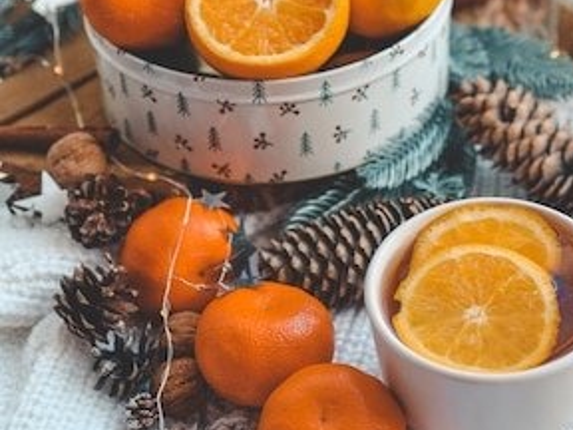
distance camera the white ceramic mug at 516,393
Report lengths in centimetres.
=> Roughly 83.2 cm.
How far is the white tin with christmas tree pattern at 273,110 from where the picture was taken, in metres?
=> I'd estimate 0.954 m.
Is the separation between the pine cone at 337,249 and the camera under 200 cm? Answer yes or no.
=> Yes.
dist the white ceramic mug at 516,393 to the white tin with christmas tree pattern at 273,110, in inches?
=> Roughly 8.1 in.
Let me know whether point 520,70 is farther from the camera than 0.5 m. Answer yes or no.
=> Yes.
